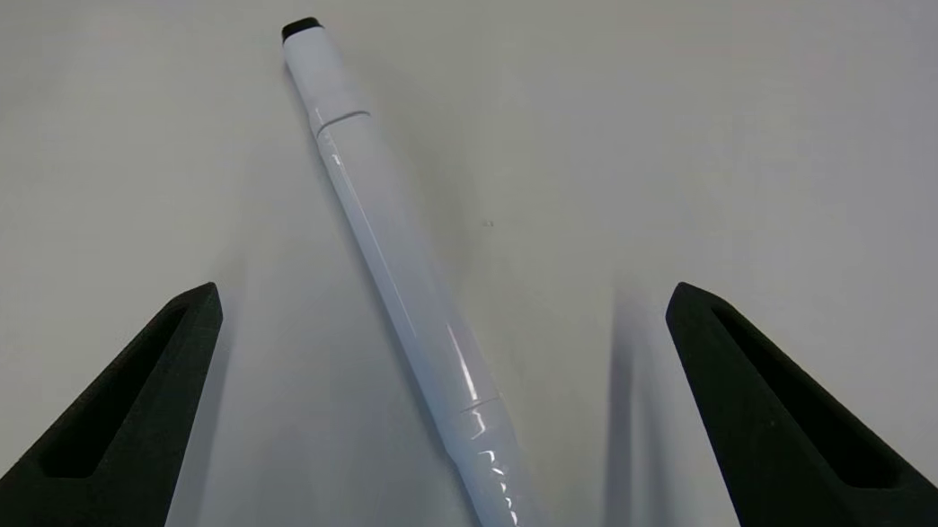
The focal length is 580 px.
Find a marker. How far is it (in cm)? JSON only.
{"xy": [414, 295], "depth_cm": 14.3}
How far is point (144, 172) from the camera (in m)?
0.169
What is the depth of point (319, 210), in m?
0.168
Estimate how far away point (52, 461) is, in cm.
8.1
